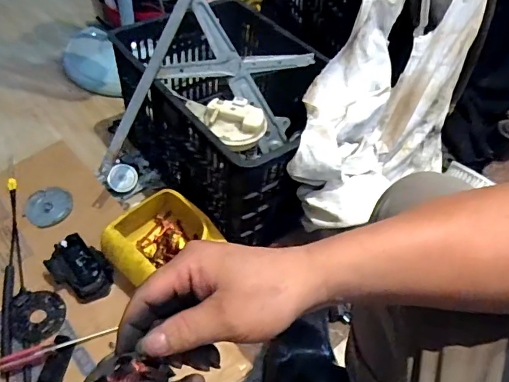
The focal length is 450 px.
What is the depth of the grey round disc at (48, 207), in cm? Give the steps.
Endpoints: (24, 207), (73, 207)
Real size ≈ 10.5 cm
Size in the image = 73 - 24 = 49 px
Distance from the camera = focal length · real size / size in the image = 450 · 10.5 / 49 = 96.4 cm
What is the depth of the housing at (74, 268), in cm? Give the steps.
Endpoints: (53, 246), (110, 292)
Real size ≈ 13.4 cm
Size in the image = √((110 - 53)² + (292 - 246)²) = 73 px
Distance from the camera = focal length · real size / size in the image = 450 · 13.4 / 73 = 82.6 cm
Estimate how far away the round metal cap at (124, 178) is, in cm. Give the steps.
Endpoints: (106, 178), (138, 178)
Real size ≈ 7.3 cm
Size in the image = 138 - 106 = 32 px
Distance from the camera = focal length · real size / size in the image = 450 · 7.3 / 32 = 102.7 cm
